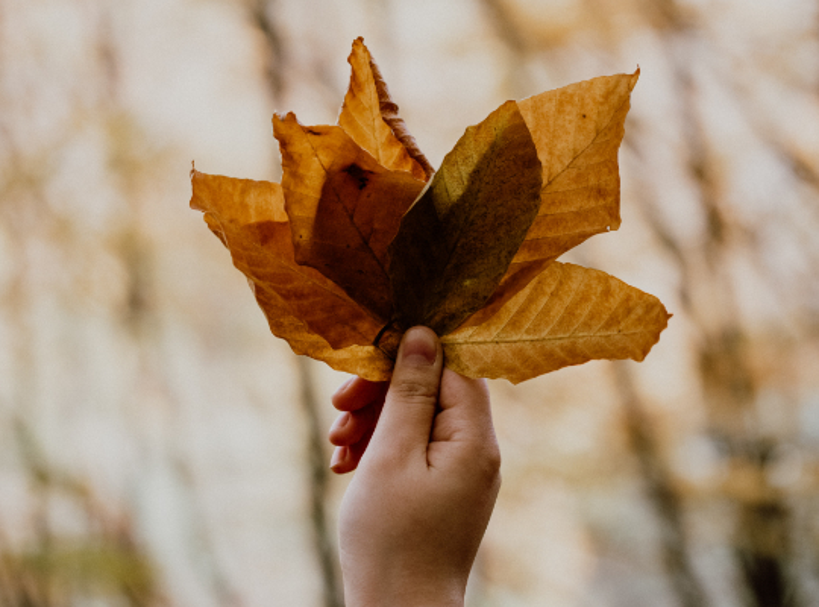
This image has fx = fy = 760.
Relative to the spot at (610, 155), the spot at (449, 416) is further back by 2.5 in.
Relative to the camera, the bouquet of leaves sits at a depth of 14.5 in.
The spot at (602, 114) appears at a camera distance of 14.1 in.
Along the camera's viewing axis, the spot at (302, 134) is 13.8 in out.
